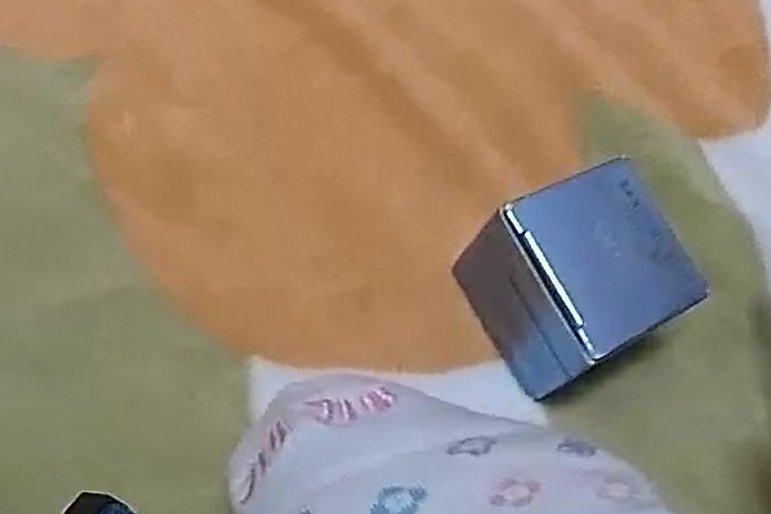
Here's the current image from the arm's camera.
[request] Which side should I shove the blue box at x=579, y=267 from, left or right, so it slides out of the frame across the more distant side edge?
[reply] Right
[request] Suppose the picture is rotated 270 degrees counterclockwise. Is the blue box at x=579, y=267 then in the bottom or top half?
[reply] Bottom
